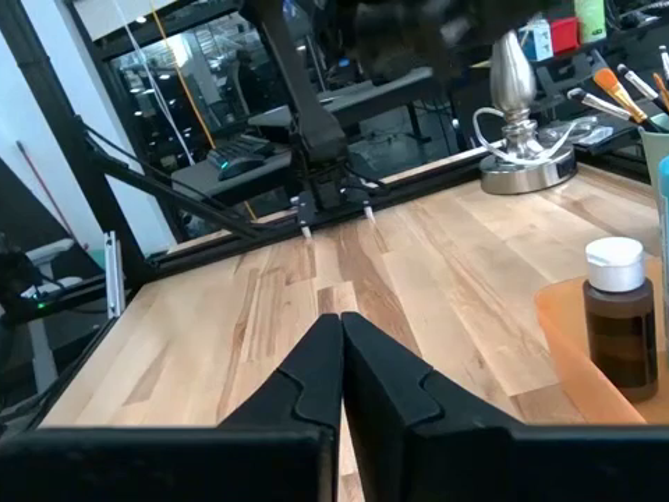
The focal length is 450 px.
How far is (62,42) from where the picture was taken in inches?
115.35

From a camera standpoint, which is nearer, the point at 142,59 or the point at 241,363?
the point at 241,363

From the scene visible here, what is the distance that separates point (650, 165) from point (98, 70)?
12.511 feet

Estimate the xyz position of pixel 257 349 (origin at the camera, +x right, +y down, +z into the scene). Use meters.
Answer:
(-0.082, 0.103, 0.472)

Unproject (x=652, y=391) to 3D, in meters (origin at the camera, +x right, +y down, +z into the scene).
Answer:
(0.189, 0.084, 0.281)

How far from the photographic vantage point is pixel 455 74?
1.194 feet

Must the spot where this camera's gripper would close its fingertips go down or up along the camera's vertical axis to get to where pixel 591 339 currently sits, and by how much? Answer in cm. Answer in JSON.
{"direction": "down", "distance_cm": 3.5}

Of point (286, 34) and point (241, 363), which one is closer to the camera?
point (241, 363)

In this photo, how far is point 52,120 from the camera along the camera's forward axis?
0.650 m

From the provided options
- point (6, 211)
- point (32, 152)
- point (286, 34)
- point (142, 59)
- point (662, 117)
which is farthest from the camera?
point (142, 59)

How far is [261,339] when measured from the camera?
1.602ft

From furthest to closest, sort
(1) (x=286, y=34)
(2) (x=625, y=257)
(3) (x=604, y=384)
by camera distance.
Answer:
(1) (x=286, y=34) → (2) (x=625, y=257) → (3) (x=604, y=384)

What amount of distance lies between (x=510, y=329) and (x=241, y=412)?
1.184 feet

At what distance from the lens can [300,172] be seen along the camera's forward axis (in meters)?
0.746

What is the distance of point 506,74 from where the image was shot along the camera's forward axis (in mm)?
620

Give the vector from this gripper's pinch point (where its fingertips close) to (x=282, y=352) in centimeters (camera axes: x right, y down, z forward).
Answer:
(-5.6, 8.3, 34.3)

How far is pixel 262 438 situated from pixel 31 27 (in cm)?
80.8

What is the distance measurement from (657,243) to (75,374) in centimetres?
64.7

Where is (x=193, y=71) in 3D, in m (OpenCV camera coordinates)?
(-1.100, -1.388, 3.429)

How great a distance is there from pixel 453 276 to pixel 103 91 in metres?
3.374

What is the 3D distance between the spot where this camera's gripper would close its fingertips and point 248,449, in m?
0.076

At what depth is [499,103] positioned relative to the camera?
25.20 inches

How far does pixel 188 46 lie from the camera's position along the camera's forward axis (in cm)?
339.7

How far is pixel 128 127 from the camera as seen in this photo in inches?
133.56

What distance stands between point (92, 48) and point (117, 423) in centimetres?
395.4

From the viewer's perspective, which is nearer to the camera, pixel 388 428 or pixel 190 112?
pixel 388 428

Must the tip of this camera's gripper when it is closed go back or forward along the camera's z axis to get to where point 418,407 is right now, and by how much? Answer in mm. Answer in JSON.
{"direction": "back", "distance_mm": 47}
